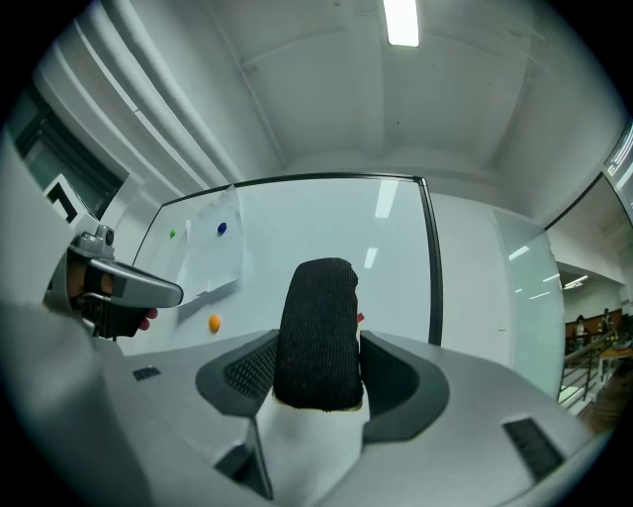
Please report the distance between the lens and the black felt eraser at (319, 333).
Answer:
around 9.6 cm
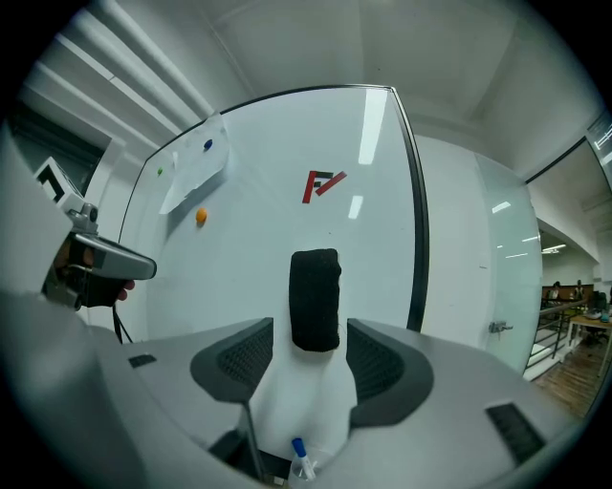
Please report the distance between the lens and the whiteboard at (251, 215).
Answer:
around 22.2 cm
